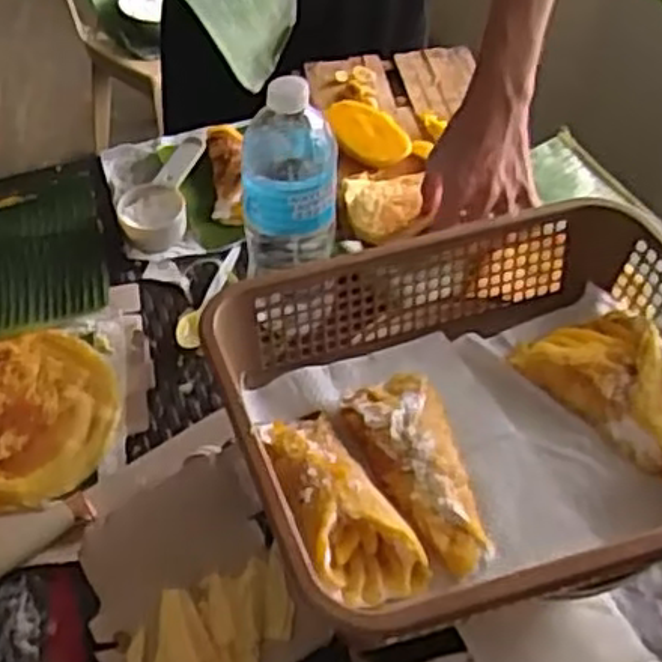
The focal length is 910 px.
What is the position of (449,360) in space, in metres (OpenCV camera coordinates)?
(0.085, 0.018, 0.753)

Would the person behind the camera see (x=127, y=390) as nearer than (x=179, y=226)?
Yes

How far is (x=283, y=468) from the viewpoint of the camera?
64.7 cm

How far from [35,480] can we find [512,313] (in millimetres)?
413

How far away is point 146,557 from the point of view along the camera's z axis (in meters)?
0.706

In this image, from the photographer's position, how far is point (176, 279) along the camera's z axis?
91.1 cm

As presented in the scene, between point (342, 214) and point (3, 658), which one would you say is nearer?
point (3, 658)

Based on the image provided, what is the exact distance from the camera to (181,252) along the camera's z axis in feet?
3.044

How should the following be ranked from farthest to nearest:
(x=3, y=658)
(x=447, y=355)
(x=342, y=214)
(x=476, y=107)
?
(x=342, y=214), (x=476, y=107), (x=447, y=355), (x=3, y=658)

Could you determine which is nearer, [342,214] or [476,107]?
[476,107]

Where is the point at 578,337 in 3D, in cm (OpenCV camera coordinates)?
(18.1, -0.1, 75.7)

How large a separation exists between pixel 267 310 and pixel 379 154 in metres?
0.252

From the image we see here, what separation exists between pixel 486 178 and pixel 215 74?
3.340 feet

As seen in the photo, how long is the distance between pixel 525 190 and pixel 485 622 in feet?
1.204

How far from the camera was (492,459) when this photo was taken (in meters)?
0.689

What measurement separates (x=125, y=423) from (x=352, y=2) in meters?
0.596

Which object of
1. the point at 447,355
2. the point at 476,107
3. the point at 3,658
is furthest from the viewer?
the point at 476,107

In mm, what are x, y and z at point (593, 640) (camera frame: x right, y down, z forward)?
(160, 193, 682)

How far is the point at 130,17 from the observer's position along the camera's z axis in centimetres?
179.8

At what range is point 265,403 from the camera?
0.729 meters

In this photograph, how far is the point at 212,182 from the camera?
3.220 ft

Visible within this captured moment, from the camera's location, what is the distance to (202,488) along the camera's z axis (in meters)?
0.731

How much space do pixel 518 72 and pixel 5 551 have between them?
586 mm
